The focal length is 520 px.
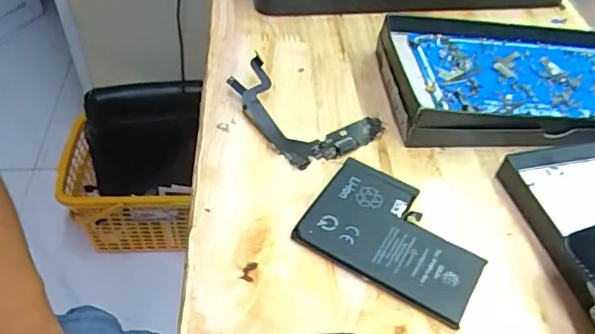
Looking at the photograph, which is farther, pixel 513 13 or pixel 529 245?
pixel 513 13

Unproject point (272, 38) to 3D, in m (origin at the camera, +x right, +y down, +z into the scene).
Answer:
(-0.018, -0.094, 0.382)

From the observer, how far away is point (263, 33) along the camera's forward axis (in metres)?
0.386

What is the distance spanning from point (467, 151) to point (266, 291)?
15.2 centimetres

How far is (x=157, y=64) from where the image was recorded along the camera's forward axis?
3.113ft

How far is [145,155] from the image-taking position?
979 millimetres

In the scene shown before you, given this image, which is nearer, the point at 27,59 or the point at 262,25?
the point at 262,25

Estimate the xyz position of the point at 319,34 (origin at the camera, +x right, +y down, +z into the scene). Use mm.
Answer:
(16, -99, 393)

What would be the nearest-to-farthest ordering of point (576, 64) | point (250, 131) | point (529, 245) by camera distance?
point (529, 245), point (250, 131), point (576, 64)

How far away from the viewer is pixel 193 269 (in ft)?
0.813

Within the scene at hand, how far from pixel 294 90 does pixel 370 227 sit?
0.123 m

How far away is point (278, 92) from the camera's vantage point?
0.350 m

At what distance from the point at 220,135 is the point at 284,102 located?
0.053 metres

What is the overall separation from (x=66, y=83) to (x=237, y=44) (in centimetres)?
115.4

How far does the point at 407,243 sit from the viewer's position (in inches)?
10.27

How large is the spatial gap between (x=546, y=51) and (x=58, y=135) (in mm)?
1292

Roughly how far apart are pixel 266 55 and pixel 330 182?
12.6 centimetres

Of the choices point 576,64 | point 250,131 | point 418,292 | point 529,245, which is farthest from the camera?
point 576,64

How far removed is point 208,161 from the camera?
298 mm

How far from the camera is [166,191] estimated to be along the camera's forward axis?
910 millimetres

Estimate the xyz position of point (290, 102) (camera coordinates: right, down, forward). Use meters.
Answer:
(-0.005, -0.042, 0.344)

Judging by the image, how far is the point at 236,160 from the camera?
0.988ft

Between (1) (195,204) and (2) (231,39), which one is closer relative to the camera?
(1) (195,204)
